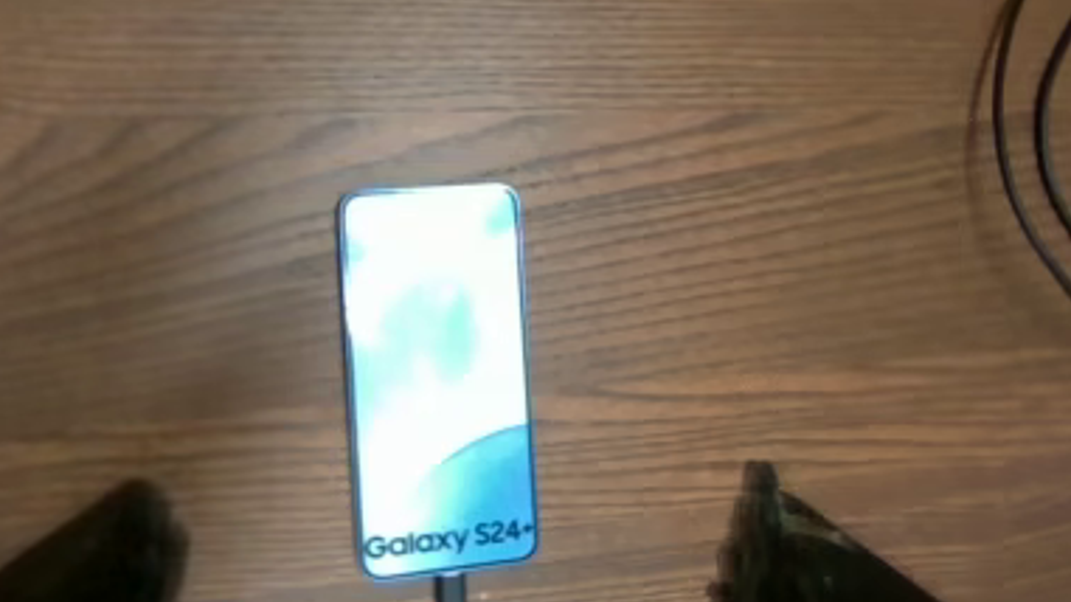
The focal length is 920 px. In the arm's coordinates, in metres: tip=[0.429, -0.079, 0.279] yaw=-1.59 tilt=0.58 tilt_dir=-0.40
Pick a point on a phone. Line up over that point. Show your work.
Phone: pixel (428, 237)
Spot straight below the gripper: (298, 338)
Offset right in the picture ~ 0.051 m
Offset up in the picture ~ 0.042 m
Picture right, in the arm's axes = (cos(yaw), sin(yaw)) = (cos(-1.59), sin(-1.59)) = (-0.019, -1.000)
Picture up, in the arm's axes = (-sin(yaw), cos(yaw)) = (1.000, -0.019)
Move = offset right * picture right + offset up * picture up = 0.051 * (-0.019, -1.000) + 0.042 * (1.000, -0.019) = (0.041, -0.052) m
New position = tip + move = (0.429, -0.079) + (0.041, -0.052) = (0.470, -0.131) m
Distance to move = sqrt(0.041**2 + (-0.052)**2) = 0.066 m
Lined up before moving (within 0.02 m)? 0.066 >= 0.02, so no
